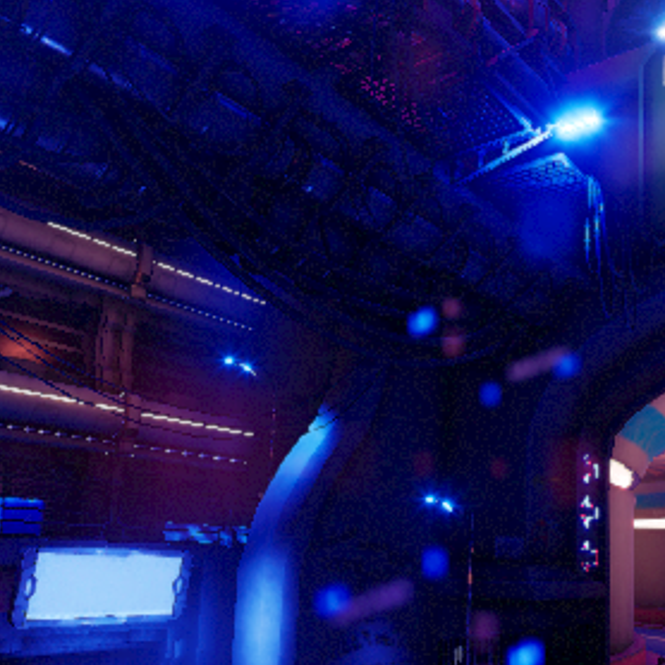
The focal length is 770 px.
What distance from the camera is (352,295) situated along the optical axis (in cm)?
1787

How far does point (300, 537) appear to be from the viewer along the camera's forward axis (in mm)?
18062

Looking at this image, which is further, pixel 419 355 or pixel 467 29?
pixel 419 355

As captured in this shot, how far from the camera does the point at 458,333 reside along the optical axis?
20241 mm

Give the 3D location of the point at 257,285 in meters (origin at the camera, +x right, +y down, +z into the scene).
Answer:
(-1.24, -0.72, 14.61)

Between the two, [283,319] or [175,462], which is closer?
[175,462]

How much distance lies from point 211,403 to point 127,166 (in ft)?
49.5

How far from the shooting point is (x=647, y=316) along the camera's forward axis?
20601mm

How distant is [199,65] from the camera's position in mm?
12822

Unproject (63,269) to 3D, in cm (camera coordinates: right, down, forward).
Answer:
(-725, -149, 2366)

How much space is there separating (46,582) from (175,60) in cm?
988

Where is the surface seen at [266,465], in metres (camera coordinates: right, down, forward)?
(-2.11, 4.61, 26.26)

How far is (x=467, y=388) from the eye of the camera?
23193mm

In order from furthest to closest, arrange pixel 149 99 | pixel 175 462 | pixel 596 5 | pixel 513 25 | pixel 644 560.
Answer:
1. pixel 644 560
2. pixel 596 5
3. pixel 175 462
4. pixel 513 25
5. pixel 149 99

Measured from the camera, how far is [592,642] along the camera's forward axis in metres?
20.3

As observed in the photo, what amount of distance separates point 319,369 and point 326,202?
1082 cm

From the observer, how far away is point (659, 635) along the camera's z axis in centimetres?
4679

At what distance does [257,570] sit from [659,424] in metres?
17.8

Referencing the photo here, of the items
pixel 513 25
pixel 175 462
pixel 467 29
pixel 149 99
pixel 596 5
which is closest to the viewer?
pixel 149 99

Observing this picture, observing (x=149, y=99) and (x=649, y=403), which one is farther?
(x=649, y=403)

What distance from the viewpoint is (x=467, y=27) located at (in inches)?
775

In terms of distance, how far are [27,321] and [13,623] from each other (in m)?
10.5

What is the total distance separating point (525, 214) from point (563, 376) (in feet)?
18.3
